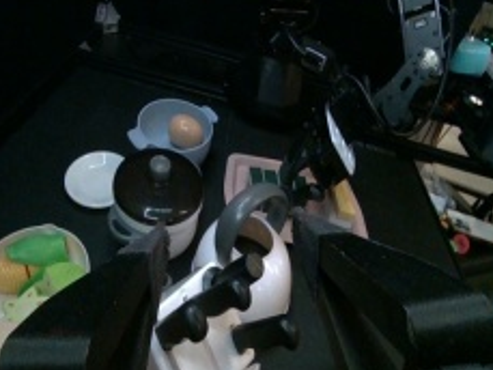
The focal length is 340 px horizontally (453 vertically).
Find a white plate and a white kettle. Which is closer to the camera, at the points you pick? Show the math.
White plate: at (89, 181), depth ~ 45.0 cm
White kettle: at (242, 216), depth ~ 30.8 cm
Depths: 30.8 < 45.0
Closer: white kettle
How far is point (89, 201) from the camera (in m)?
0.426
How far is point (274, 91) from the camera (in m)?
0.609
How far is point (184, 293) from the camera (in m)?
0.225
